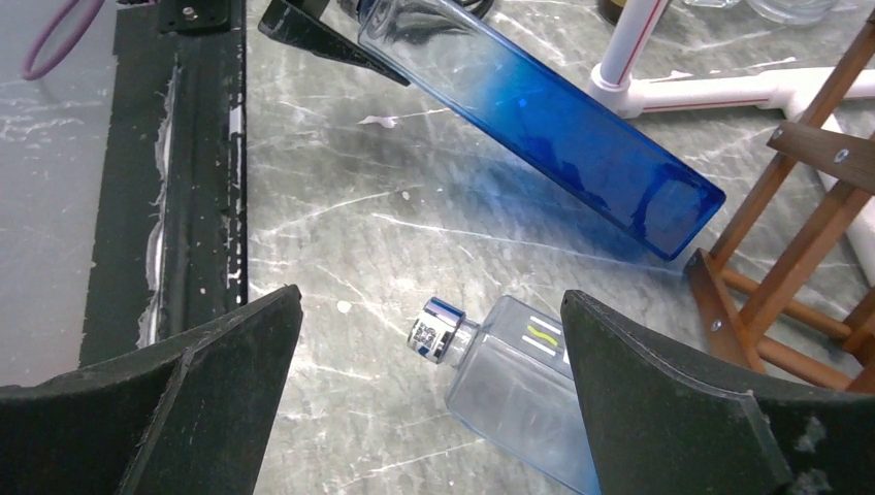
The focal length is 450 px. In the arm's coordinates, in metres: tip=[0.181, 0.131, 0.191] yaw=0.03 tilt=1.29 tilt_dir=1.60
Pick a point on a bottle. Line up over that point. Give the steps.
Bottle: pixel (451, 54)
Where the gripper would land: (434, 359)
Error right in the image ≈ 0.010 m
Error up in the image ≈ 0.203 m
Image right, in the arm's axes = (cos(yaw), sin(yaw)) = (cos(0.03), sin(0.03)) = (1.000, 0.030)
Image up, in the arm's axes = (-sin(yaw), cos(yaw)) = (-0.030, 1.000)
Move = error right × image right + error up × image up = 0.010 × (1.000, 0.030) + 0.203 × (-0.030, 1.000) = (0.004, 0.203) m
New position = tip + move = (0.181, 0.131) + (0.004, 0.203) = (0.185, 0.334) m
Length of the move = √(0.004² + 0.203²) = 0.203 m
Already lined up (within 0.02 m)? 0.203 ≥ 0.02, so no
